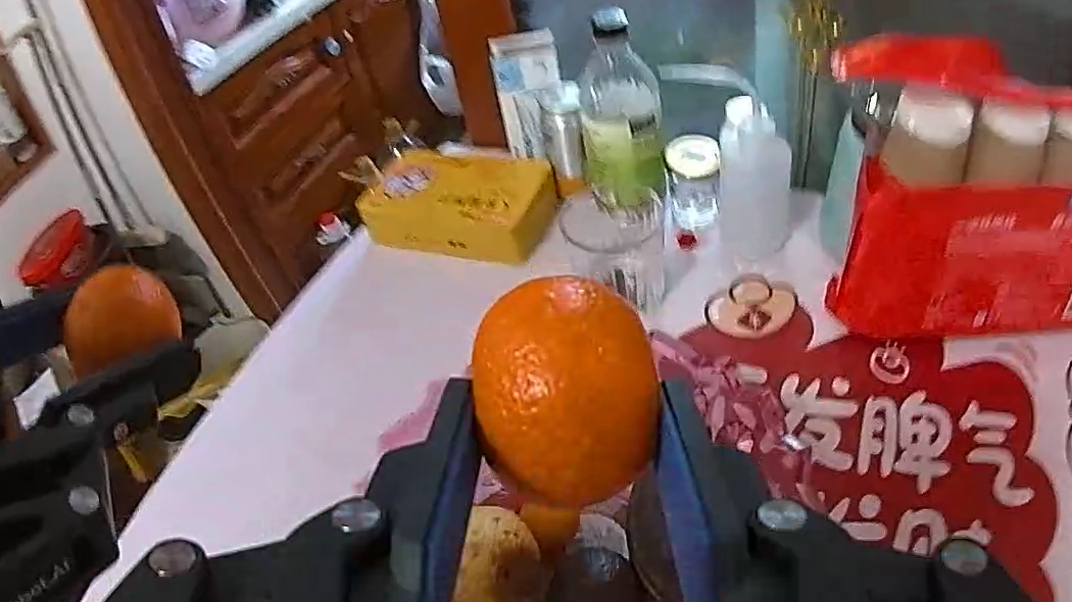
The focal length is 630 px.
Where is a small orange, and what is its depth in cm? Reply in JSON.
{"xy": [566, 385], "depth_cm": 10.6}
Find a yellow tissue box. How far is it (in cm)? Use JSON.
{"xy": [470, 205], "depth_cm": 59.1}
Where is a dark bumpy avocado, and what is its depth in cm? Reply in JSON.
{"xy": [594, 596], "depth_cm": 30.1}
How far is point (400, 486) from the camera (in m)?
0.087
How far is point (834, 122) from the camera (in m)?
0.574
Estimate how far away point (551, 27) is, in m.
0.639
